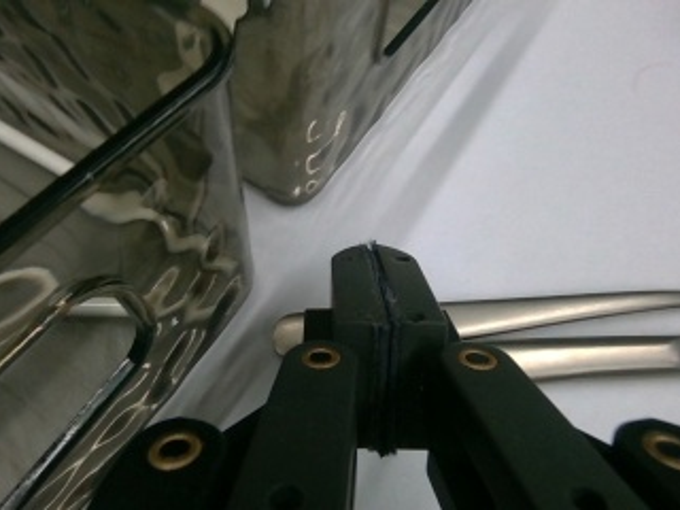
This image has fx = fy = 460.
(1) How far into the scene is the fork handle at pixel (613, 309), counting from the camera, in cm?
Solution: 13
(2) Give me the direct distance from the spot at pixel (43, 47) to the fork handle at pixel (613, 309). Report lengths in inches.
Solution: 6
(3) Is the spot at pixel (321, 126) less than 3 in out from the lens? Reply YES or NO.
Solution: NO
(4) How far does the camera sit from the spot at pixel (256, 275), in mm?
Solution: 132
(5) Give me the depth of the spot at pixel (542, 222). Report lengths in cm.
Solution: 15
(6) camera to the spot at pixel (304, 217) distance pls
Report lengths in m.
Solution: 0.14
